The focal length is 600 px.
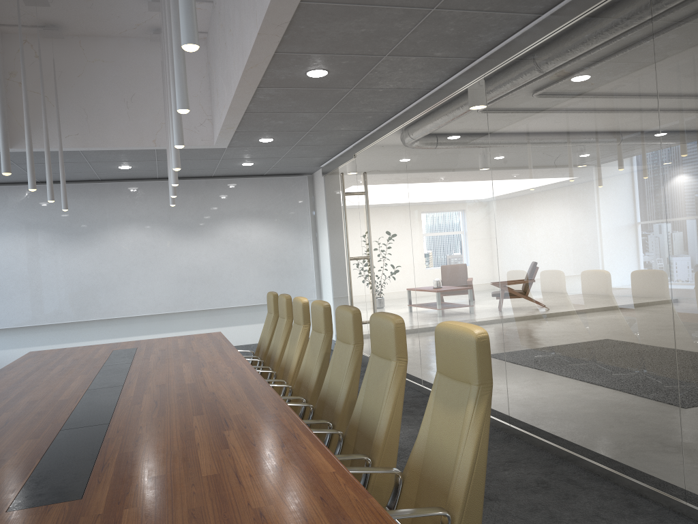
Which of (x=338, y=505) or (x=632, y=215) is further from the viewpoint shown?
(x=632, y=215)

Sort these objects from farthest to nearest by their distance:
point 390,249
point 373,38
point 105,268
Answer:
point 105,268
point 390,249
point 373,38

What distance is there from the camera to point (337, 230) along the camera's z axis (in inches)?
423

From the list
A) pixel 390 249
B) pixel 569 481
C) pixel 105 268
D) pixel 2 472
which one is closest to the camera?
pixel 2 472

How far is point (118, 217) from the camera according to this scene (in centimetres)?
1105

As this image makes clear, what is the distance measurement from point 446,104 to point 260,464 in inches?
188

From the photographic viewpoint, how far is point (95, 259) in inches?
430

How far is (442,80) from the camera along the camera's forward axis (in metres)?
6.26

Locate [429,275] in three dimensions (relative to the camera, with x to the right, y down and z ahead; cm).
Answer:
(94, 16, 713)

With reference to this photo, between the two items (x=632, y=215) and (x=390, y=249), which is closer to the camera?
(x=632, y=215)

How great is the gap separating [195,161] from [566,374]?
7.05 metres

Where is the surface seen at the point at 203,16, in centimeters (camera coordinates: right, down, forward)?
(-187, -316, 778)

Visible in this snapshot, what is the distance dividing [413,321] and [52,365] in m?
4.14

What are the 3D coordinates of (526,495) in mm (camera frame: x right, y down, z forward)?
(1241, 1631, 4224)

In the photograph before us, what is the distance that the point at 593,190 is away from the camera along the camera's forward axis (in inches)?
170

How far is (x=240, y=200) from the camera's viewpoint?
1170 cm

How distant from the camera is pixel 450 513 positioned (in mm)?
2551

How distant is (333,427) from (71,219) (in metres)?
8.54

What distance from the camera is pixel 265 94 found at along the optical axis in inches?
247

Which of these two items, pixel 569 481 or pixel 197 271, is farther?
pixel 197 271

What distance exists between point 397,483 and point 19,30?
555 cm

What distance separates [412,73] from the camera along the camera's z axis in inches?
233

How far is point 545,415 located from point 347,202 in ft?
18.7
